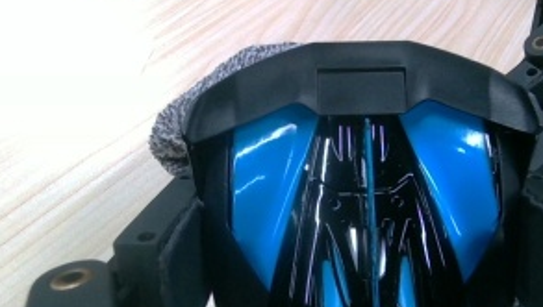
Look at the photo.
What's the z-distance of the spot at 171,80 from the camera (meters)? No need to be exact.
0.28 m
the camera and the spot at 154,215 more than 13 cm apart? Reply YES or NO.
NO
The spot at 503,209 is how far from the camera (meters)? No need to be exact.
0.07 m
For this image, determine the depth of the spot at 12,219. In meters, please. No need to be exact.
0.22 m
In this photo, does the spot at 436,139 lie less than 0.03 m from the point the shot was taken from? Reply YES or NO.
NO
